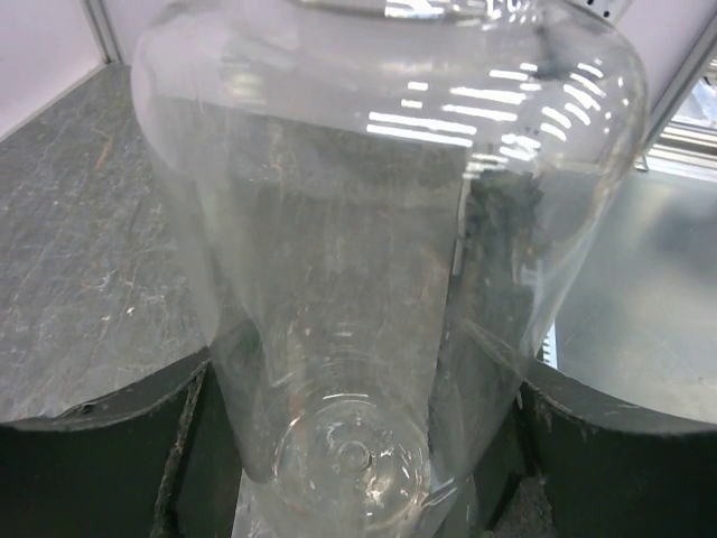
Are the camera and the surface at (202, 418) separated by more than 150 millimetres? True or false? False
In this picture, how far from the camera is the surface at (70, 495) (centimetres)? 5.2 centimetres
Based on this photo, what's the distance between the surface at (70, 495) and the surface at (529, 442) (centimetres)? 6.9 centimetres
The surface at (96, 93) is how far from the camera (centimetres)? 76.9 centimetres
